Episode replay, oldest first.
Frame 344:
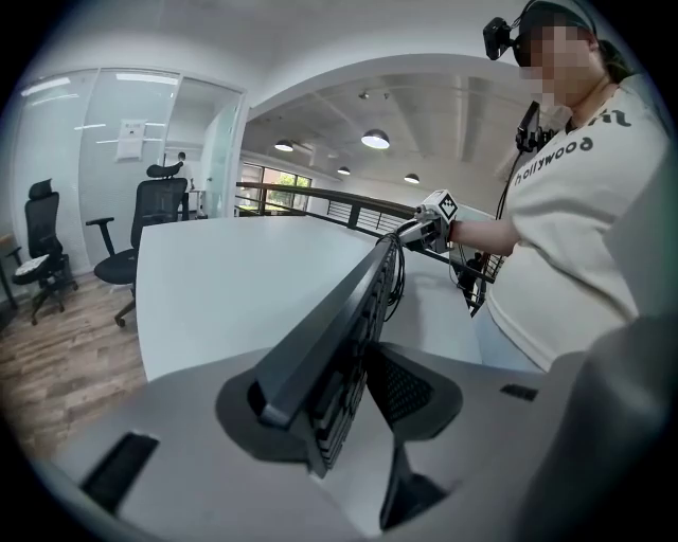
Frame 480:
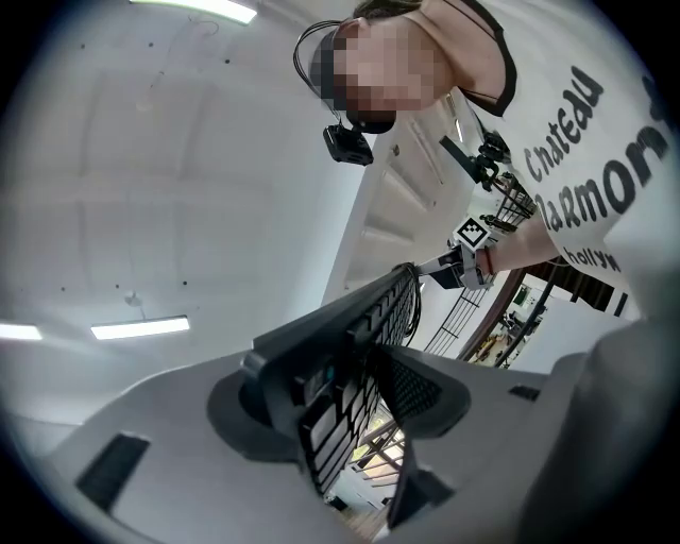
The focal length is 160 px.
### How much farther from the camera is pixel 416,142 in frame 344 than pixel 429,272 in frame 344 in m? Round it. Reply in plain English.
Estimated 3.4 m.

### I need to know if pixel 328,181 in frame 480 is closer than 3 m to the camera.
yes

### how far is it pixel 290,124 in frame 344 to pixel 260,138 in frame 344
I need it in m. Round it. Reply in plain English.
Just about 1.0 m.

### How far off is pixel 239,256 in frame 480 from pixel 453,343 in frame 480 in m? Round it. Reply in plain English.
Roughly 7.3 m in a straight line.

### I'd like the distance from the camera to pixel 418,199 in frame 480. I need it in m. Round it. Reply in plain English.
It's 5.0 m away.

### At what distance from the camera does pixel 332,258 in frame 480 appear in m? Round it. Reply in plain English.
1.4 m.

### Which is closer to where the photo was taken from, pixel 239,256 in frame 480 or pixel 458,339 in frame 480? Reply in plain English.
Closer: pixel 239,256 in frame 480

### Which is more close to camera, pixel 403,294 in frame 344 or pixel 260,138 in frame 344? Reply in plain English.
Pixel 403,294 in frame 344 sits closer.

